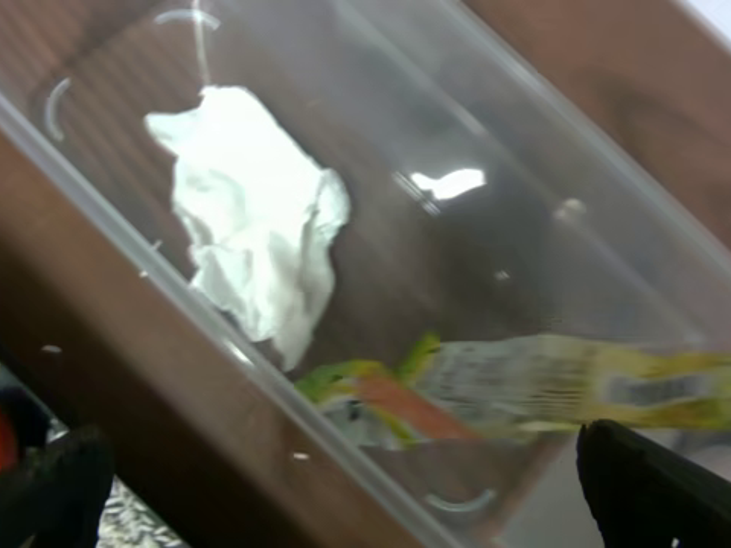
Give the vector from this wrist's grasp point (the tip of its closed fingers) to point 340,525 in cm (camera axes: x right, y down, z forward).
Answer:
(-0.6, 7.5, 11.8)

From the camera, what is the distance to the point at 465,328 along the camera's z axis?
0.807 feet

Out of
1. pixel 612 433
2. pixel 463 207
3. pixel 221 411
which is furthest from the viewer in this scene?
pixel 463 207

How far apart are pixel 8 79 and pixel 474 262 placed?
24.3 centimetres

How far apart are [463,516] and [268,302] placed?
131mm

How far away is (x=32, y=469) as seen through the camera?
0.234 ft

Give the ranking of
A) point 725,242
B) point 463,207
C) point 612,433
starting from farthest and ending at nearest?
point 725,242
point 463,207
point 612,433

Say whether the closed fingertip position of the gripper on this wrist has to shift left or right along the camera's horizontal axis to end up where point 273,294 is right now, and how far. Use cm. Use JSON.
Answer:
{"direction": "left", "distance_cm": 3.7}

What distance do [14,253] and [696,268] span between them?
0.932 ft

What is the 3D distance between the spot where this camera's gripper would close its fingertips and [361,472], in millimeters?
136

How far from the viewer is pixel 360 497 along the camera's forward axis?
0.218m

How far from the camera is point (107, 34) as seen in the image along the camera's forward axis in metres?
0.241

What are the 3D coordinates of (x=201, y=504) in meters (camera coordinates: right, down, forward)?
(-0.069, 0.097, 0.203)

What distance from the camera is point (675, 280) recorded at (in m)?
0.206

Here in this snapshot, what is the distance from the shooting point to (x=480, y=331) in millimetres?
247

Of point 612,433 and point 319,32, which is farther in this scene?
point 319,32

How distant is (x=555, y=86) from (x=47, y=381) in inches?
12.25

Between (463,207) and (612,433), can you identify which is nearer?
(612,433)

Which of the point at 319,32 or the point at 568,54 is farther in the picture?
the point at 568,54

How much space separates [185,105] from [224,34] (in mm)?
47

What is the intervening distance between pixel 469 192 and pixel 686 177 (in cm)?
14.7

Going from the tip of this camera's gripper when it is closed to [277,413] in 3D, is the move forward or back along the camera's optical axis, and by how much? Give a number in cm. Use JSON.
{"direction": "forward", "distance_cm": 12.3}

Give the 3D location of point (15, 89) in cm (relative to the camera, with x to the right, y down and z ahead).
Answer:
(-16.6, -8.8, 22.6)

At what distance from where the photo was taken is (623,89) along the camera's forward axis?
1.027ft

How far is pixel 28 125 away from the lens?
0.223 meters

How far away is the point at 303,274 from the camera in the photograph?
224 mm

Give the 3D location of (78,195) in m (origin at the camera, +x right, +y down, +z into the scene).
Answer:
(-0.132, -0.036, 0.221)
